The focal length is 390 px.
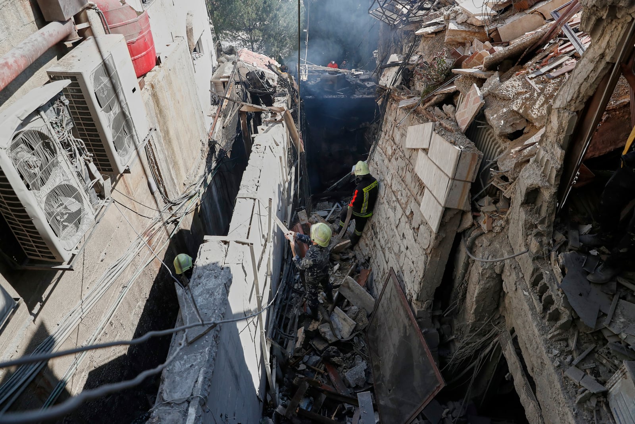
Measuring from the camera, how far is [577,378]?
2887 mm

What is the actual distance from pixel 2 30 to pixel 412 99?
5248mm

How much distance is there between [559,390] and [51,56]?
5.57m

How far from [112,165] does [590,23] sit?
4575 mm

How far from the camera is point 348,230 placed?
888 cm

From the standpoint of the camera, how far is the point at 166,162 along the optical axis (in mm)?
6738

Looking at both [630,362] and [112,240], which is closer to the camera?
[630,362]

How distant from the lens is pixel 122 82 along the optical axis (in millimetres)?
4242

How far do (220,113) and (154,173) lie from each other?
542 cm

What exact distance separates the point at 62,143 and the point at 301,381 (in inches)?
168

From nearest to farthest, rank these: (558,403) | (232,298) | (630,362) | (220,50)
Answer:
(630,362), (558,403), (232,298), (220,50)

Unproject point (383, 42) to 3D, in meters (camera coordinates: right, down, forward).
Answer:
(2.24, -5.70, 12.99)

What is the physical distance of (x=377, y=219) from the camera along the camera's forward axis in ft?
24.3

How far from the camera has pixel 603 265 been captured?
9.84 feet

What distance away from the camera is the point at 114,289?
4.89m

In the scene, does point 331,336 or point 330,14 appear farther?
point 330,14

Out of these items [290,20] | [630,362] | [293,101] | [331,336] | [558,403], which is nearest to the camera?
[630,362]

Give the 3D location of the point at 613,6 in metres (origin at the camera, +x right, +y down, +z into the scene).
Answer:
(2.07, -1.44, 2.70)

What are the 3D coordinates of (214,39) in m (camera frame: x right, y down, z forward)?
(-5.05, -8.47, 19.00)

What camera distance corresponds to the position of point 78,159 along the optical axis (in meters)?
3.53

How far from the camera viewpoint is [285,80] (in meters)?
12.1

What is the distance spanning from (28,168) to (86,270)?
178 centimetres

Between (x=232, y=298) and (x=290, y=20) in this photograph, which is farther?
(x=290, y=20)
